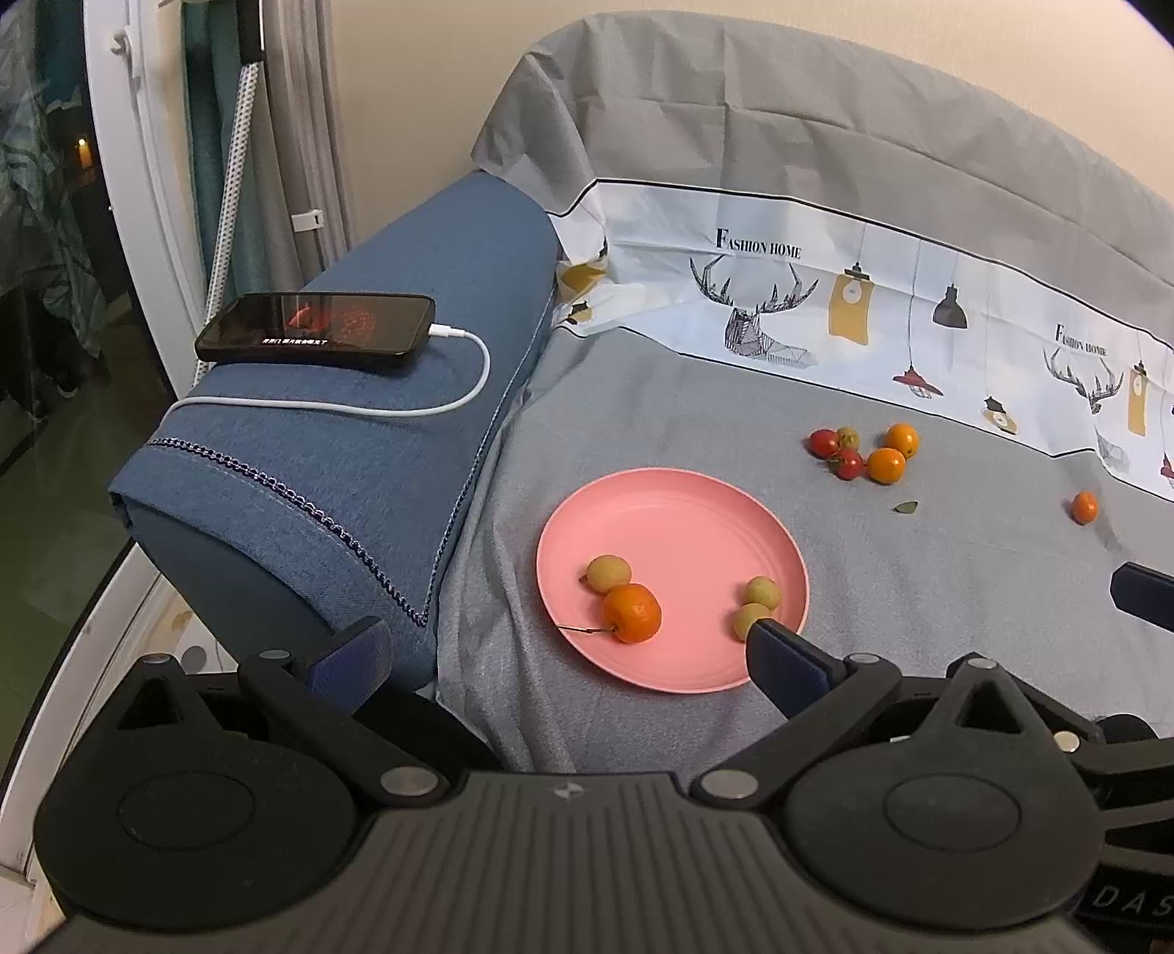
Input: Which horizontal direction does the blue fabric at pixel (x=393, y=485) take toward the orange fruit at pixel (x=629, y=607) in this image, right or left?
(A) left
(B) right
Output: (B)
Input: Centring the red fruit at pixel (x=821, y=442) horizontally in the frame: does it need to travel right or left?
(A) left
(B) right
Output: (A)
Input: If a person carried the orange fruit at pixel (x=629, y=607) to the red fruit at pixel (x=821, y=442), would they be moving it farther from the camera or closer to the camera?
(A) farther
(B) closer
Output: (A)
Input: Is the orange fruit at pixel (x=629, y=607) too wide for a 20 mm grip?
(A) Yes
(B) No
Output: (A)
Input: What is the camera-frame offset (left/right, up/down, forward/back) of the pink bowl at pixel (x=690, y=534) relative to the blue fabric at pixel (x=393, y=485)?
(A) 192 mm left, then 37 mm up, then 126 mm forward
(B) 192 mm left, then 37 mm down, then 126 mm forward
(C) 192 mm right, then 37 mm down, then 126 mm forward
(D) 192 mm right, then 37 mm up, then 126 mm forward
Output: (C)
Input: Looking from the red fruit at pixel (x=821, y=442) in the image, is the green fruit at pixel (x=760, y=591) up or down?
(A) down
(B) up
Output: (A)
